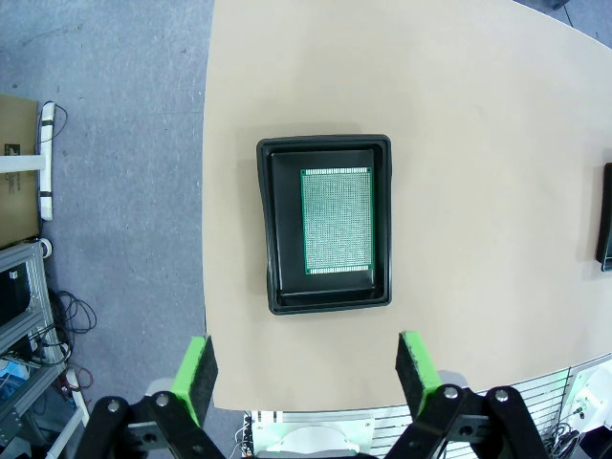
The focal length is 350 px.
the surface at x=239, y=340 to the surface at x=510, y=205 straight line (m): 0.39
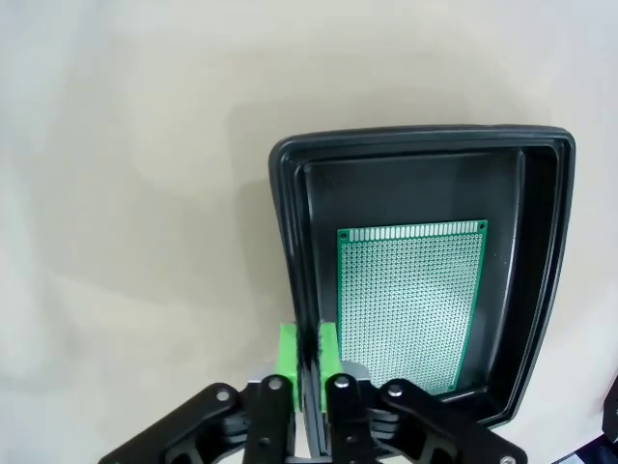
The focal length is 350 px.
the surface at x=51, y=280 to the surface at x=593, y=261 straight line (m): 0.35
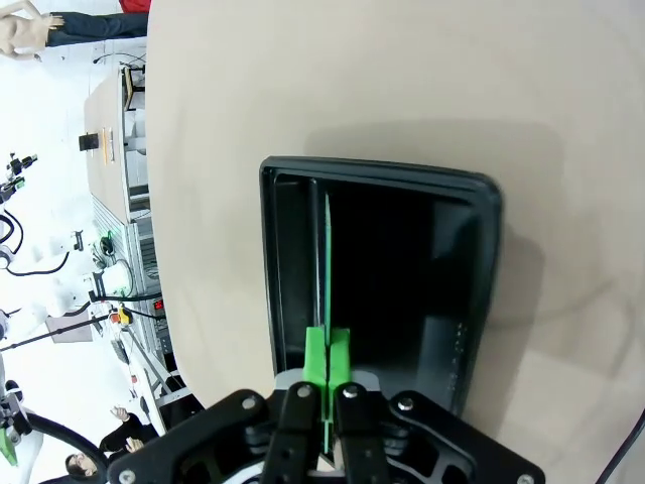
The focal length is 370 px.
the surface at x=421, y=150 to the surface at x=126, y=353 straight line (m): 2.02
